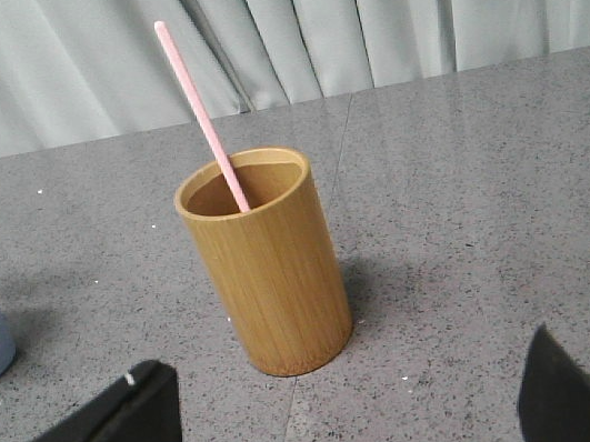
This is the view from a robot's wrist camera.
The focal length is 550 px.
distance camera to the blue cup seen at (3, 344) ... 17.4 in
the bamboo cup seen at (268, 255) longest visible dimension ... 5.9 in
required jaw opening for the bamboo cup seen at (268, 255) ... 2.9 in
